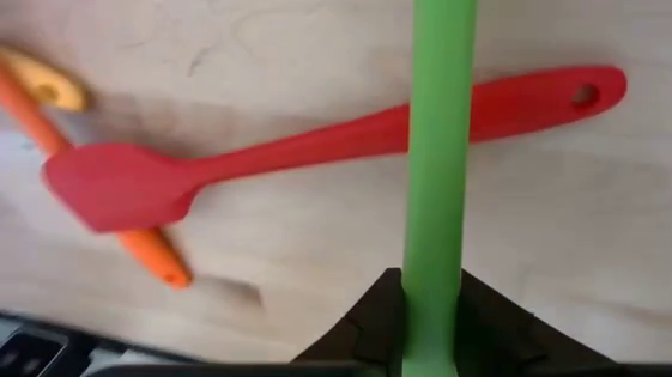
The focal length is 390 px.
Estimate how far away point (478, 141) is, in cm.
11.9
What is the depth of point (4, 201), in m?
0.203
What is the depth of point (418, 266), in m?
0.086
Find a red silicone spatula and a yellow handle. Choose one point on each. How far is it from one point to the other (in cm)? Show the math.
Red silicone spatula: at (128, 187), depth ≈ 15.0 cm
Yellow handle: at (43, 81), depth ≈ 13.9 cm
Offset in the image plane ≈ 4.4 cm
Depth offset = 15.0 - 13.9 = 1.1 cm
Distance = sqrt(offset in the image plane^2 + depth offset^2) = sqrt(4.4^2 + 1.1^2) = 4.5 cm
